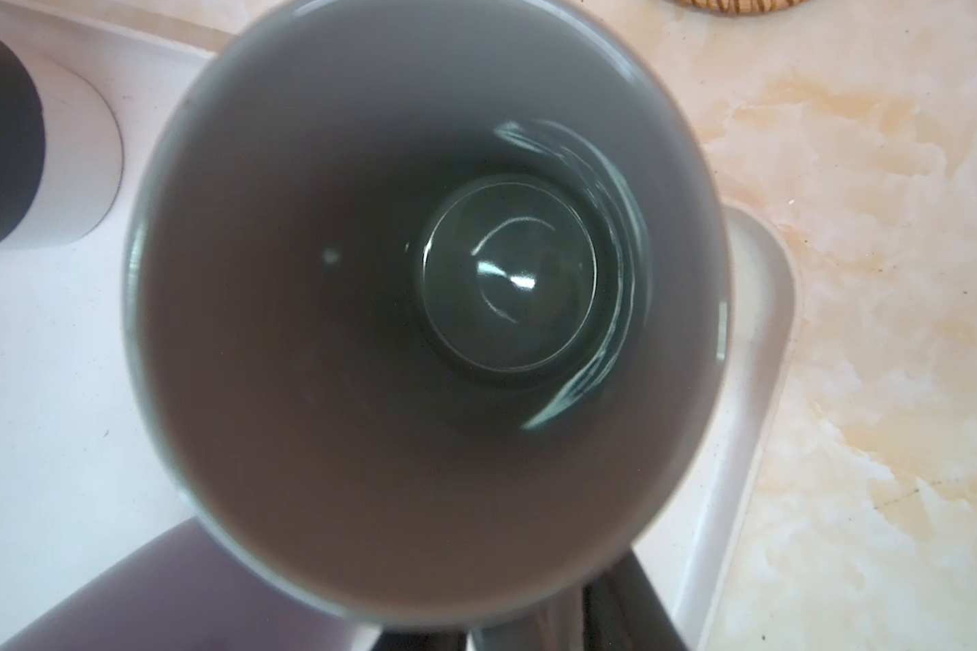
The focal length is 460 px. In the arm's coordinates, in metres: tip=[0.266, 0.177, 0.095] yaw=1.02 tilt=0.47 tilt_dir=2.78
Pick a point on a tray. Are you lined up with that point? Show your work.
Tray: at (16, 483)
Spot straight below the gripper: (537, 398)
Offset right in the picture ≈ -0.219 m
Offset up in the picture ≈ -0.038 m
Picture right, in the arm's axes = (cos(yaw), sin(yaw)) = (cos(1.02), sin(1.02)) = (0.523, 0.852)
Picture up, in the arm's axes = (-sin(yaw), cos(yaw)) = (-0.852, 0.523)
Move = offset right · picture right + offset up · picture up = -0.219 · (0.523, 0.852) + (-0.038) · (-0.852, 0.523) = (-0.082, -0.206) m
Goal = tip + move = (0.266, 0.177) + (-0.082, -0.206) = (0.184, -0.029) m
Length of the move = √((-0.082)² + (-0.206)²) = 0.222 m
Lined up (within 0.02 m)? 0.222 ≥ 0.02, so no
